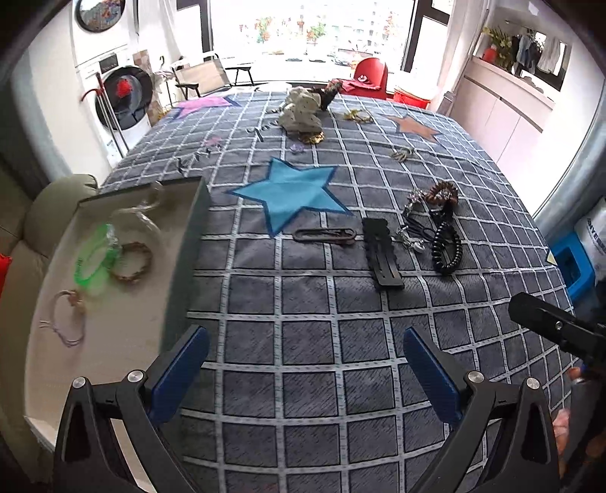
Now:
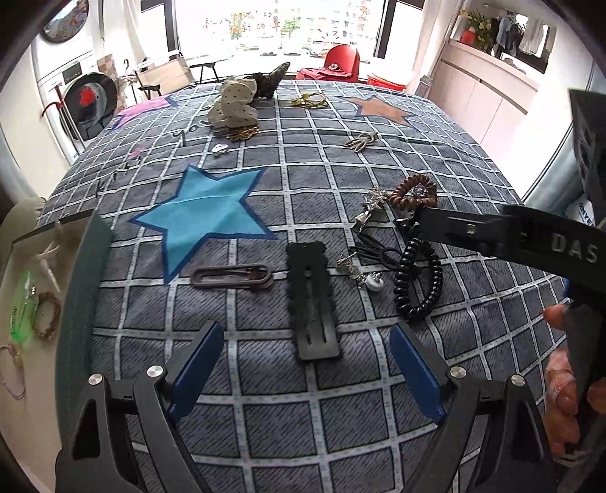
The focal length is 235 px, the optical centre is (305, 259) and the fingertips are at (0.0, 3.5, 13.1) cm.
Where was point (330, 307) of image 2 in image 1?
[393, 258]
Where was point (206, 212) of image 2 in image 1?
[298, 192]
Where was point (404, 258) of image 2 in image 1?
[436, 236]
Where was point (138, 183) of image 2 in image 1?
[225, 165]
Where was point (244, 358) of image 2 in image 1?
[339, 287]
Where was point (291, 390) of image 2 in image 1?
[371, 309]
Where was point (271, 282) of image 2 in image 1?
[353, 241]
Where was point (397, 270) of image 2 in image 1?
[432, 241]
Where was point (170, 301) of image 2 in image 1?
[278, 249]
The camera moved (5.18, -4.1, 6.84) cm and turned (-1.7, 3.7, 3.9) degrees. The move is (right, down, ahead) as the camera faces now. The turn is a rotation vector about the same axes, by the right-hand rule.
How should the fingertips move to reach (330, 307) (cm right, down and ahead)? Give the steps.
Same point in image 1: (393, 258)
Lens distortion: small
Without the rotation = (393, 258) rotated by (1.7, -3.7, -3.9) degrees = (376, 246)
Disparity in y = 246 − 307 = -61 px
Pixels from centre = 246 − 259 = -13 px
Depth = (focal length × move down − pixels from centre × move ahead) / disparity = (235 × (-4.1) − (-13) × 6.84) / (-61) = (-963.5 − (-88.92)) / (-61) = -874.58 / (-61) = 14.3 cm
Right of the camera = (x − centre x) × depth / focal length = (330 − 305) × 14.3 / 235 = 1.5 cm
Down from the camera = (y − centre y) × depth / focal length = (307 − 259) × 14.3 / 235 = 2.9 cm
From the fingertips = (right, down, depth) − fingertips = (1.5, 2.9, 14.3) − (0.0, 3.5, 13.1) = (1.5, -0.6, 1.2) cm
If I closed now, would that point be between the fingertips? maybe
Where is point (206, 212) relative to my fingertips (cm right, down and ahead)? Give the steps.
Same point in image 1: (298, 192)
Lens distortion: too large to triangulate
Depth by eye ≈ 17.7 cm
Right of the camera ≈ -8.1 cm
Down from the camera ≈ -3.8 cm
From the fingertips = (right, down, depth) − fingertips = (-8.1, -3.8, 17.7) − (0.0, 3.5, 13.1) = (-8.1, -7.3, 4.6) cm
If I closed now, would that point be between the fingertips? no
